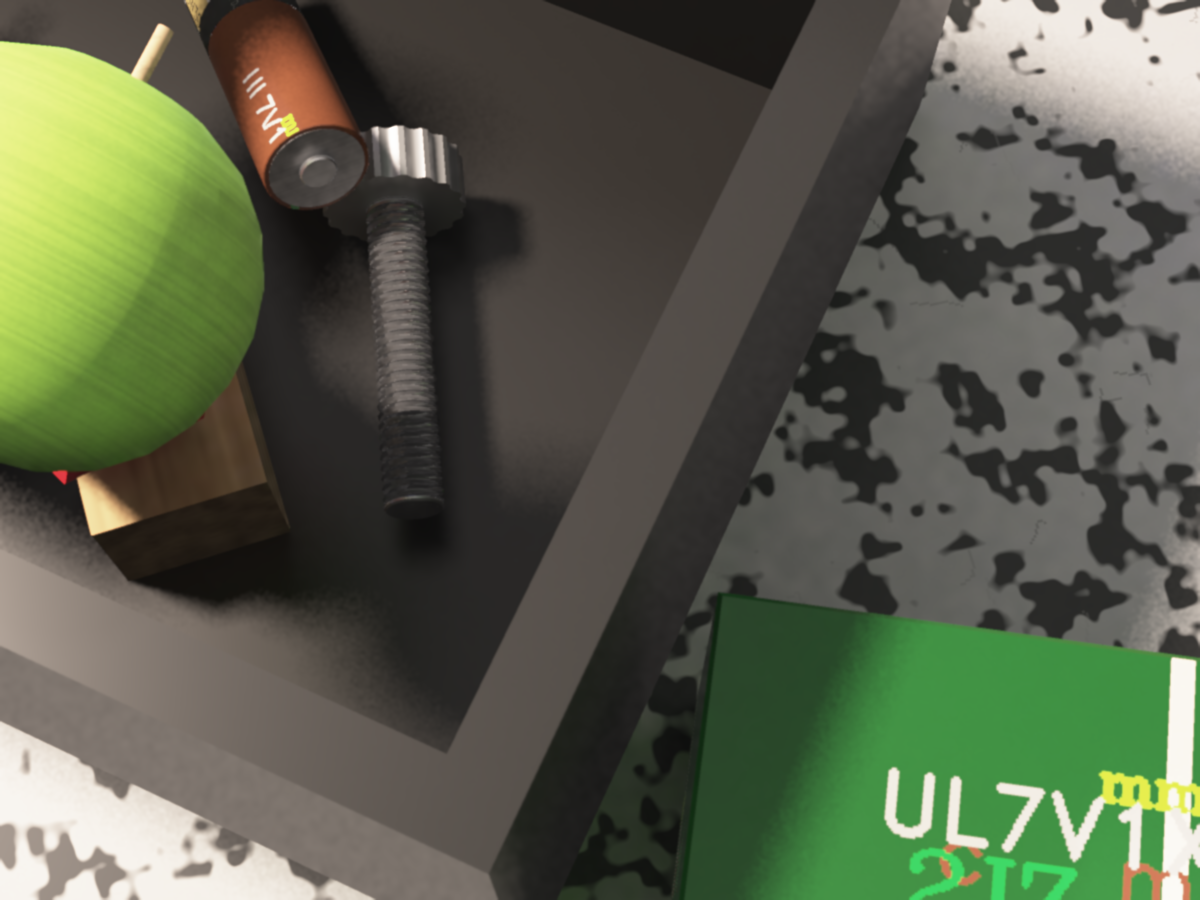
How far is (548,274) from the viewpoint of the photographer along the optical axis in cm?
40.0

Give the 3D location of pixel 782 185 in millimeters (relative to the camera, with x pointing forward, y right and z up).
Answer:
(275, 26, 38)

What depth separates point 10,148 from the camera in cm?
25.3

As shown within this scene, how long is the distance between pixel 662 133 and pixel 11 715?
0.179 m

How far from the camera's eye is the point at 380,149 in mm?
378

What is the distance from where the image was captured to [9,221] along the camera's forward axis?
25.0cm

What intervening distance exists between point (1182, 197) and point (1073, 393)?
5.3 centimetres

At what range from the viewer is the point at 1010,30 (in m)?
0.424

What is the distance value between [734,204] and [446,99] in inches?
6.11

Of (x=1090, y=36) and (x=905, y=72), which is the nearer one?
(x=905, y=72)

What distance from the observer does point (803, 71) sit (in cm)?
28.2

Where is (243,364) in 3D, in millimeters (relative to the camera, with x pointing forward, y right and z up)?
(392, -73, 17)

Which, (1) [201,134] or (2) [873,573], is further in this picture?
(2) [873,573]

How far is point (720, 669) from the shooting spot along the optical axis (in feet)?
0.969

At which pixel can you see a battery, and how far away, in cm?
(283,99), 36.4 cm

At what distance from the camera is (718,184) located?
407 mm

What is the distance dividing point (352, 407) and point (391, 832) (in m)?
0.156
